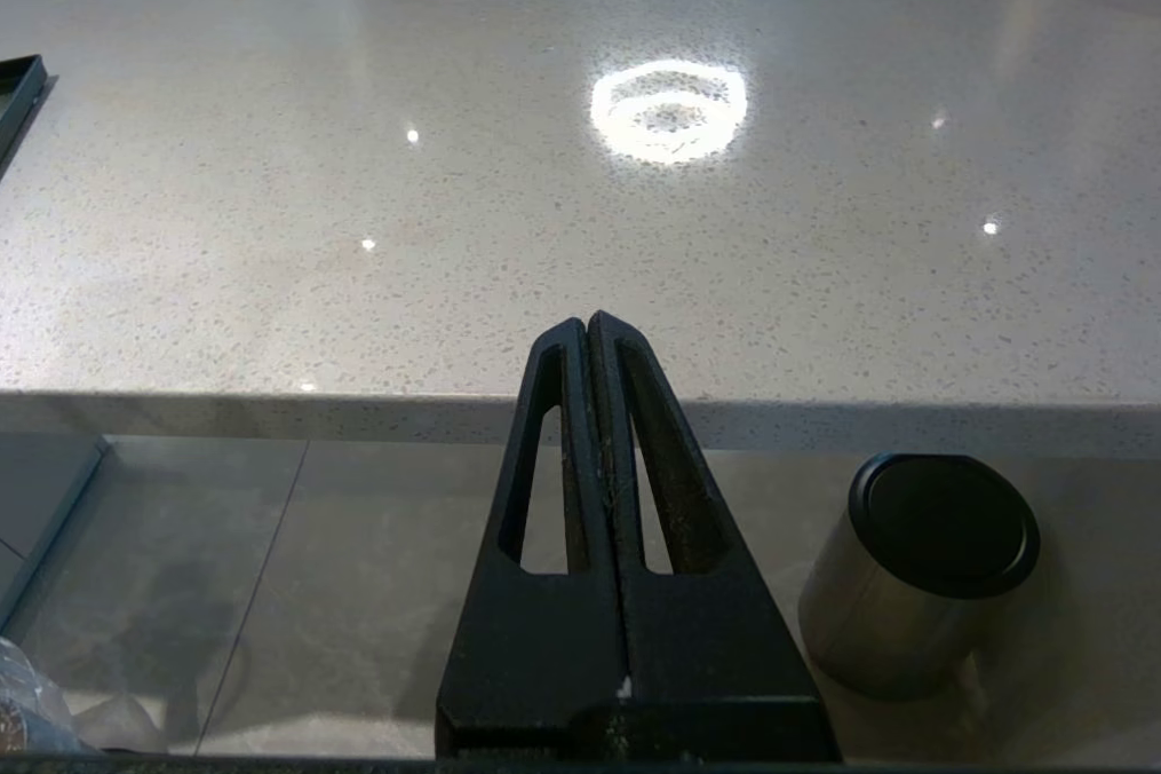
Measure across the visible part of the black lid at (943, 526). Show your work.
True size ≈ 20.0 cm
Opposite edges: (853, 526), (1036, 526)
Size in pixels = 1036 − 853 = 183 px
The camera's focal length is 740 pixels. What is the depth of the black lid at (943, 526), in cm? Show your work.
Depth = focal length × true size ÷ size in pixels = 740 × 20.0 ÷ 183 = 80.9 cm
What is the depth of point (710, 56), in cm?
53.5
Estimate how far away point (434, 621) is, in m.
1.119
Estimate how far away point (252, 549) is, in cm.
122.7
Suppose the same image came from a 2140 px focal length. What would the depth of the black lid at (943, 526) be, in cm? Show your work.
Depth = focal length × true size ÷ size in pixels = 2140 × 20.0 ÷ 183 = 233.9 cm
